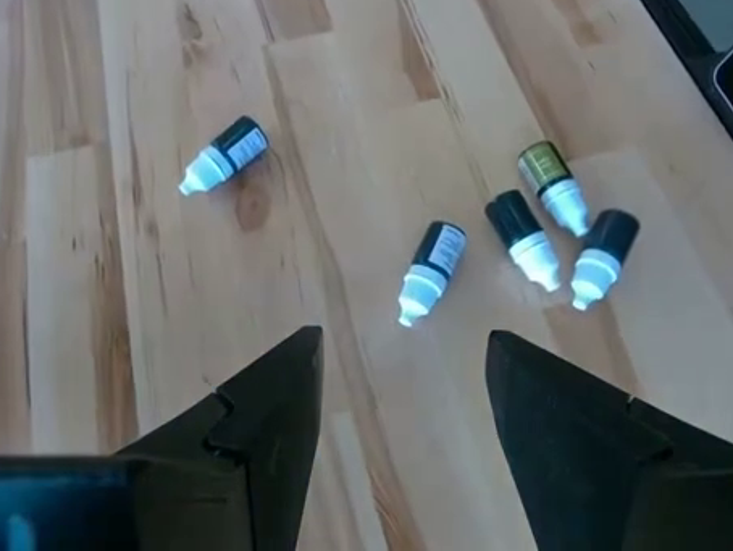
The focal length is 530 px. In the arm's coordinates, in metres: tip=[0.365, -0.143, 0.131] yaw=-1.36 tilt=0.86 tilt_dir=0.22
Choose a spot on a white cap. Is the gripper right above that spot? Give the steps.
White cap: at (425, 283)
Where the gripper would land: (399, 452)
Error right in the image ~ 0.013 m
Error up in the image ~ 0.066 m
Image right, in the arm's axes = (cos(yaw), sin(yaw)) = (cos(-1.36), sin(-1.36)) = (0.209, -0.978)
Image up, in the arm's axes = (-sin(yaw), cos(yaw)) = (0.978, 0.209)
Move = error right * image right + error up * image up = 0.013 * (0.209, -0.978) + 0.066 * (0.978, 0.209) = (0.067, 0.001) m
New position = tip + move = (0.365, -0.143) + (0.067, 0.001) = (0.432, -0.142) m
Distance to move = sqrt(0.067**2 + 0.001**2) = 0.067 m
Lined up (within 0.02 m)? 0.067 >= 0.02, so no
